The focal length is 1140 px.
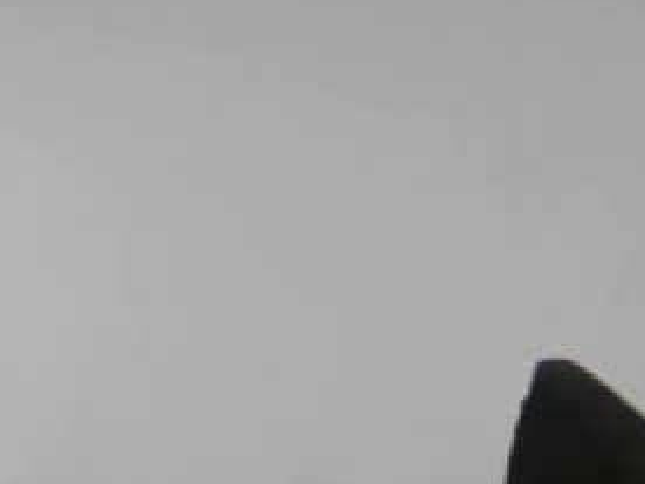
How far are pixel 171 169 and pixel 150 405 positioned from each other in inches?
2.56

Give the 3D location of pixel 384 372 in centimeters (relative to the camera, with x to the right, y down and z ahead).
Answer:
(1.6, 3.4, 30.1)

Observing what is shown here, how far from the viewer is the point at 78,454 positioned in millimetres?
293

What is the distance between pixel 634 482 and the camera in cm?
9.7

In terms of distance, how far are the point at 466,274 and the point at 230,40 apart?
9.3 cm

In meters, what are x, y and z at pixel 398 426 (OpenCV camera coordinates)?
(0.019, 0.047, 0.297)

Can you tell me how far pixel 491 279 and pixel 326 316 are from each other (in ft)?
0.148

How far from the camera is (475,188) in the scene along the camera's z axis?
1.033 ft

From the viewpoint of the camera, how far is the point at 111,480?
0.291 m

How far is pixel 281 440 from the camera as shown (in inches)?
11.64

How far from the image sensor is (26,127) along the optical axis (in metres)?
0.315

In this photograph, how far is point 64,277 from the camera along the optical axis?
0.304m

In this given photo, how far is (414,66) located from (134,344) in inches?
4.32

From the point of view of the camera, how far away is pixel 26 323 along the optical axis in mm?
301

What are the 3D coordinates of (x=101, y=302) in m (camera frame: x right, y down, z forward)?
(-0.059, 0.016, 0.303)

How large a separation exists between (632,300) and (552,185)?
3.6cm

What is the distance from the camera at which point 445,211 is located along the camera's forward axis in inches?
12.32

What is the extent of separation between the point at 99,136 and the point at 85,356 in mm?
62
